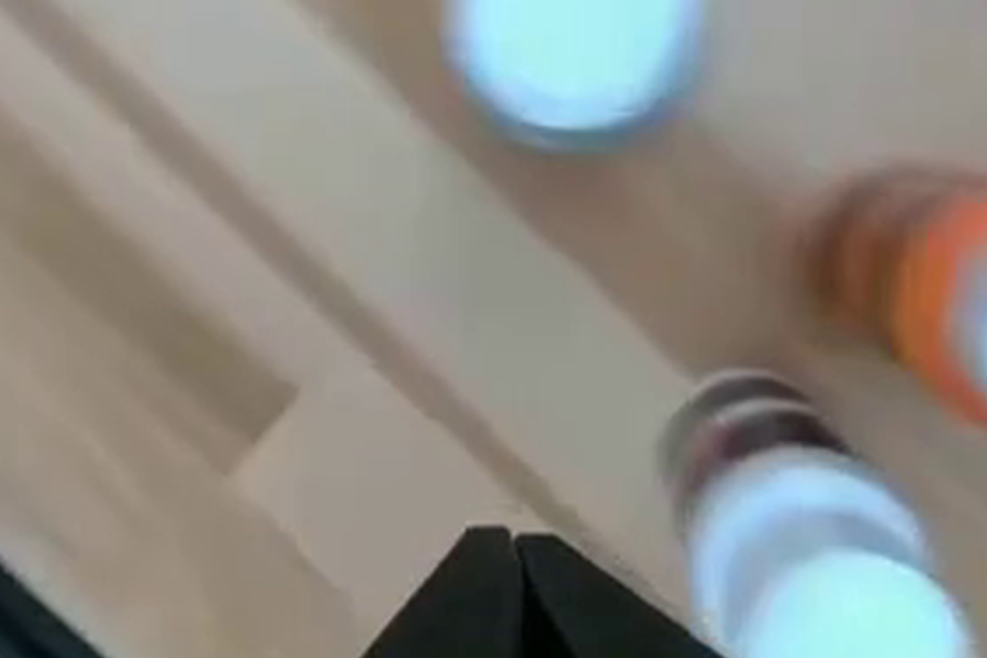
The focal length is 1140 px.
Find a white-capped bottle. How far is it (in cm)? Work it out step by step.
Pixel: (575, 8)
Edge pixels: (449, 17), (701, 17)
Span in pixels = 701 - 449 = 252 px
Real span ≈ 2.8 cm
Distance = focal length * real span / span in pixels = 1140 * 2.8 / 252 = 12.7 cm
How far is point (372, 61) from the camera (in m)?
0.228
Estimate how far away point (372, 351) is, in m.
0.241
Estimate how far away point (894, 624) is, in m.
0.137
